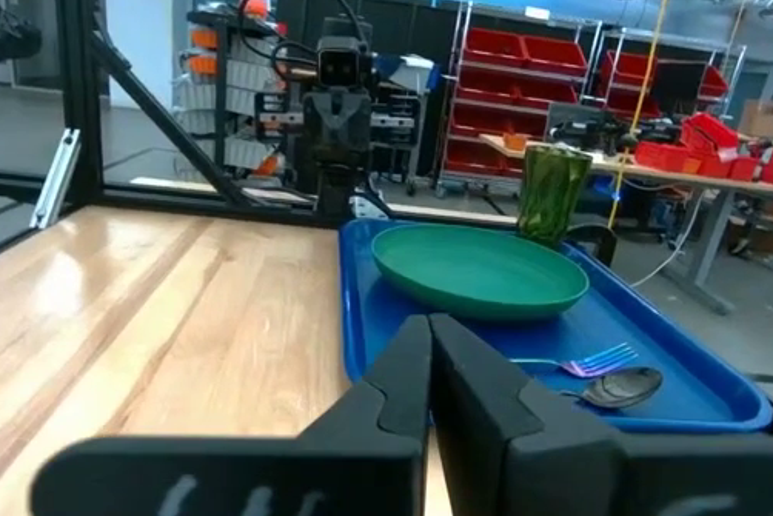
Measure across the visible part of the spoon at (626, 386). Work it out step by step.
Physical size ~ 6.4 cm
Edge pixels: (585, 401), (661, 375)
Size in pixels = sqrt((661 - 585)**2 + (401 - 375)**2) = 80 px
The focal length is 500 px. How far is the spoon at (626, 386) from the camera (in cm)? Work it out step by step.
Depth = focal length * physical size / size in pixels = 500 * 6.4 / 80 = 40.0 cm
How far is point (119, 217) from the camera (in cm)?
66.8
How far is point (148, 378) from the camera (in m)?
0.37
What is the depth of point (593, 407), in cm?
39.8
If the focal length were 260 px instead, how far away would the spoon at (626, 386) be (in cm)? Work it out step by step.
Depth = focal length * physical size / size in pixels = 260 * 6.4 / 80 = 20.8 cm
